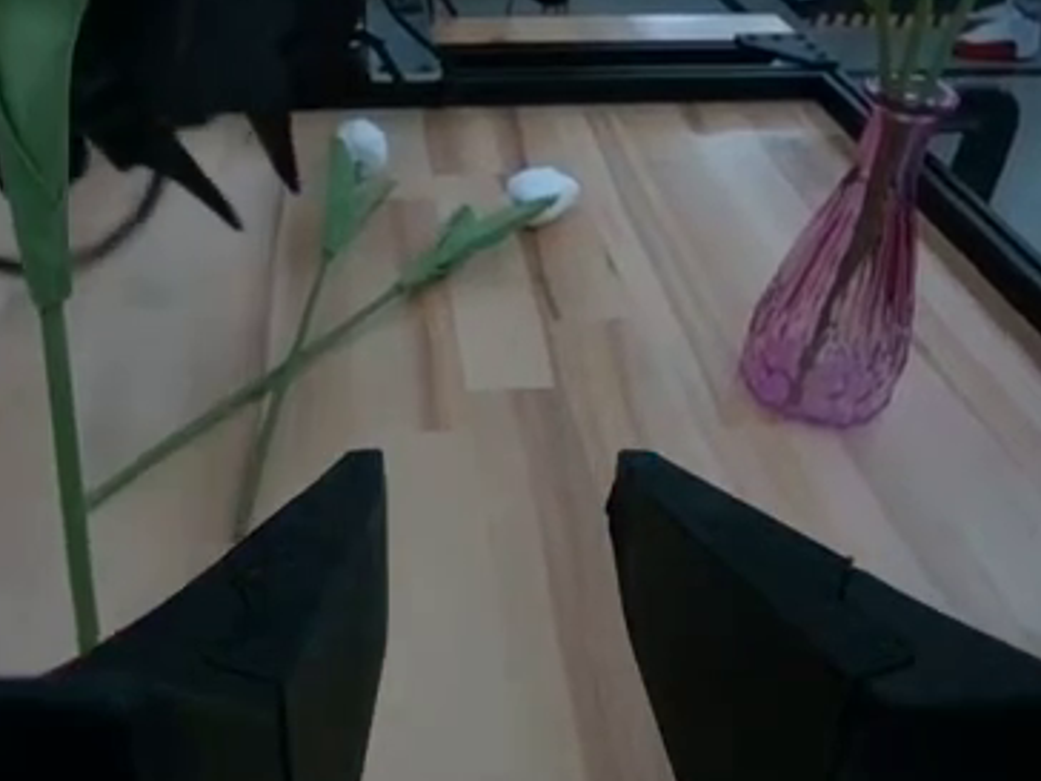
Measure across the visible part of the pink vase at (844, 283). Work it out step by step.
Physical size: about 13.8 cm
Endpoints: (806, 419), (897, 103)
Size in pixels = sqrt((897 - 806)^2 + (419 - 103)^2) = 329 px
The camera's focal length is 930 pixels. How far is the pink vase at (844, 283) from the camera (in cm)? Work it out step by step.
Distance from the camera = focal length * physical size / size in pixels = 930 * 13.8 / 329 = 39.0 cm
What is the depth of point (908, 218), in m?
0.371
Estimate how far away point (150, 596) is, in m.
0.336
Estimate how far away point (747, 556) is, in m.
0.077
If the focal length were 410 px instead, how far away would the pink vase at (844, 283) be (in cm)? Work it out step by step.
Distance from the camera = focal length * physical size / size in pixels = 410 * 13.8 / 329 = 17.2 cm
